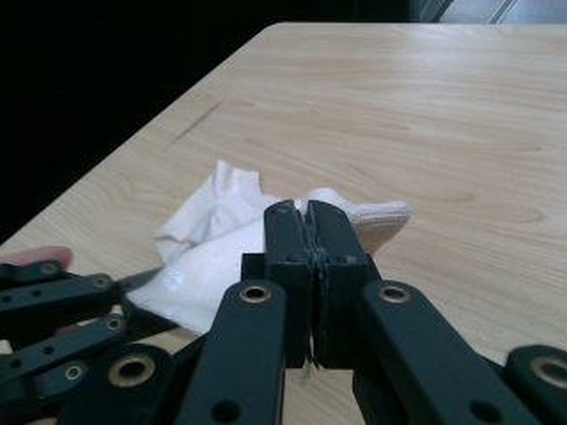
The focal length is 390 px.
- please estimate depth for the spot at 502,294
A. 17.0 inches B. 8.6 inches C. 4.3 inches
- B
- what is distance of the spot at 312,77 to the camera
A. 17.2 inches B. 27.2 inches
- A
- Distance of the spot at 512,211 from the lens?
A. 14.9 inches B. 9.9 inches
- B
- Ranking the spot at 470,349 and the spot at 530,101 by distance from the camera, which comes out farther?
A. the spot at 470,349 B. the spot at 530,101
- B
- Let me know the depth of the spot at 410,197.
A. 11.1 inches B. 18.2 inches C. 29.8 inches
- A
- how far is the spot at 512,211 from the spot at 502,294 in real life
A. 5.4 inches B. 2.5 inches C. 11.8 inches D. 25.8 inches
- B
